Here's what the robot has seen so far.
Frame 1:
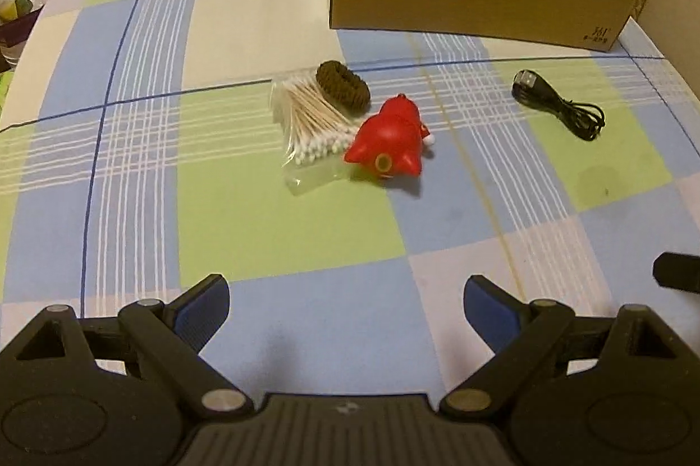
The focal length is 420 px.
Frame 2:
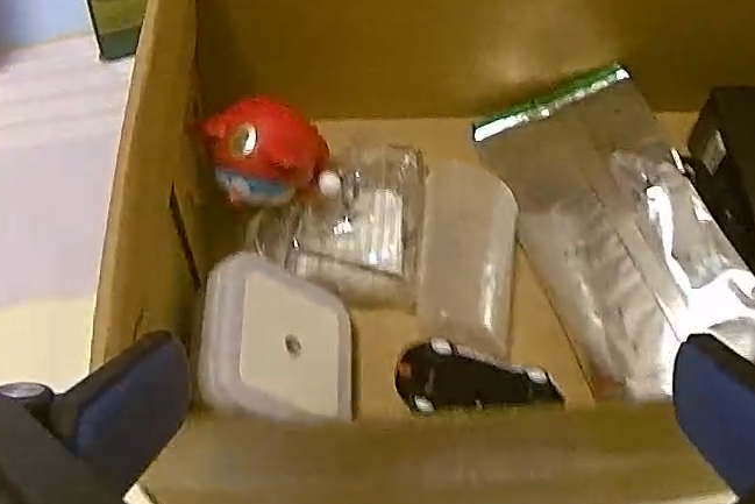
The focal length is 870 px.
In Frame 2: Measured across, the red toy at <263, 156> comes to 2 inches.
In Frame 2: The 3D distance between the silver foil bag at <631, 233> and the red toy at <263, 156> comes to 6 inches.
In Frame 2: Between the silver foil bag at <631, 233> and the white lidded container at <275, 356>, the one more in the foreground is the white lidded container.
